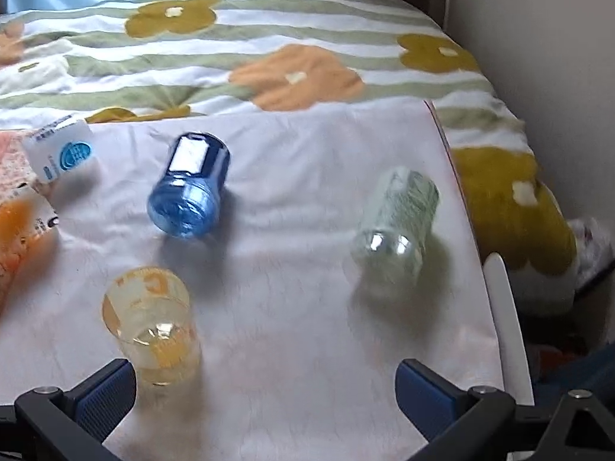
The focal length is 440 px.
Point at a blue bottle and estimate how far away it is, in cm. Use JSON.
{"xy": [187, 192], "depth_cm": 36.8}
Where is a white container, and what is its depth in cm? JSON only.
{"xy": [61, 154], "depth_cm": 42.9}
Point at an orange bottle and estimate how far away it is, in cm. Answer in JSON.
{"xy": [16, 225], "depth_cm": 36.3}
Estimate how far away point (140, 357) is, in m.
0.288
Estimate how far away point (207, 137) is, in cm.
40.1
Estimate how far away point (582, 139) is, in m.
0.729
